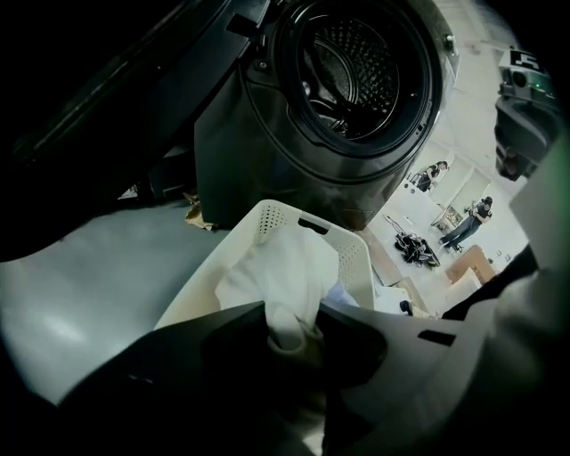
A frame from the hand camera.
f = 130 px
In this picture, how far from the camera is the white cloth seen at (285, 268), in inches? 3.4 inches
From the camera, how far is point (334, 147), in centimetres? 25.2 centimetres
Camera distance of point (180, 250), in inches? 11.4 inches
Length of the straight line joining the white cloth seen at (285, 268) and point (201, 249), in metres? 0.312 metres
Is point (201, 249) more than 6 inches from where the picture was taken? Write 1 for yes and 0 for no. 1
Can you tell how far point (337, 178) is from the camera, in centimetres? 31.2 centimetres
